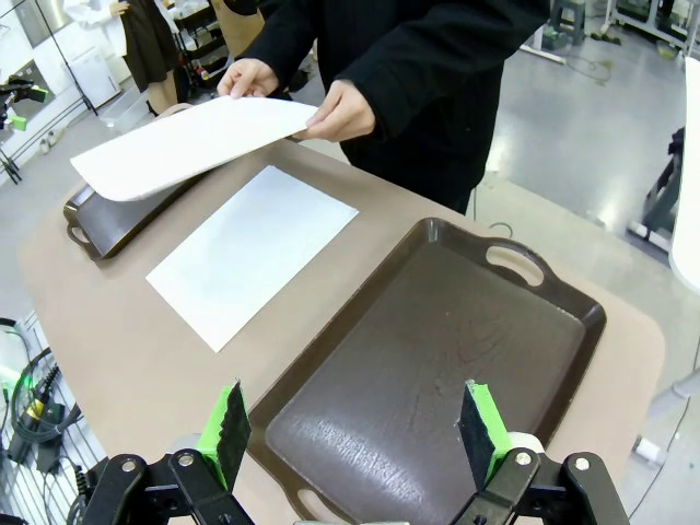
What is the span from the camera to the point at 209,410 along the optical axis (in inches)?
17.90

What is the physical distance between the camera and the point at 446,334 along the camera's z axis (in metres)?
0.466

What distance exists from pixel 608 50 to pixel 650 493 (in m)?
3.524

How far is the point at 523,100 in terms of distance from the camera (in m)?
2.239

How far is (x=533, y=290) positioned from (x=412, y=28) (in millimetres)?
378

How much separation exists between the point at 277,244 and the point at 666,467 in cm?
152.9

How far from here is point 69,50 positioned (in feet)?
9.108

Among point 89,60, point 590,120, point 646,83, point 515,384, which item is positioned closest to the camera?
point 515,384

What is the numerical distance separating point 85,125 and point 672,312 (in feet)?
15.647

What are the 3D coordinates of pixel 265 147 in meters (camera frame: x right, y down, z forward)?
(-0.171, -0.252, 0.741)

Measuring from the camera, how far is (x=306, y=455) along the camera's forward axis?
0.407 m

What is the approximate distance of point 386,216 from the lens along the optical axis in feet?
1.940

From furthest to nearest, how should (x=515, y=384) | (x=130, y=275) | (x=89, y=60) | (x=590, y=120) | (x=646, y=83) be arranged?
(x=89, y=60) > (x=646, y=83) > (x=590, y=120) > (x=130, y=275) > (x=515, y=384)

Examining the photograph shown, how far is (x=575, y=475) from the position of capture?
0.261ft

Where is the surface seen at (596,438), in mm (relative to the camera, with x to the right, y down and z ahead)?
(281, 187, 366)

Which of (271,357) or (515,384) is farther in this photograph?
(271,357)

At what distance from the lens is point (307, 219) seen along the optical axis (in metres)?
0.610

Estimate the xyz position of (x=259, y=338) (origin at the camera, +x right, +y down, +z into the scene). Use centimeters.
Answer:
(-12.1, 8.3, 50.5)

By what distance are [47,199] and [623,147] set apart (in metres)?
4.204

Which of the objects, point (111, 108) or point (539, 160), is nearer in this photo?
point (539, 160)

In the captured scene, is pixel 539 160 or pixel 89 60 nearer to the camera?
pixel 539 160

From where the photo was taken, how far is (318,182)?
2.155 feet

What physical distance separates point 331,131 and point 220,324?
0.973ft
